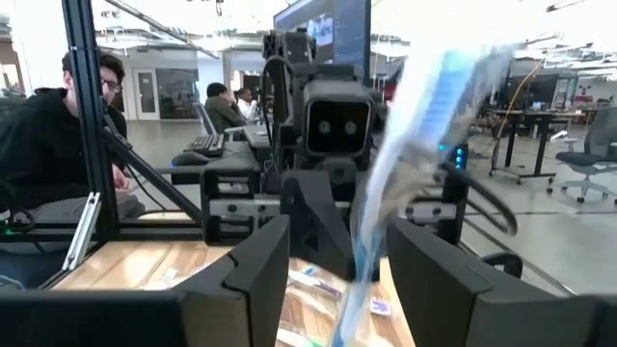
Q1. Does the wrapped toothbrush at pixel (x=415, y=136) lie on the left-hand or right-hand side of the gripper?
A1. Right.

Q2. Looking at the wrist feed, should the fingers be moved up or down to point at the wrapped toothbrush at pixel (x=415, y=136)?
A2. Up.

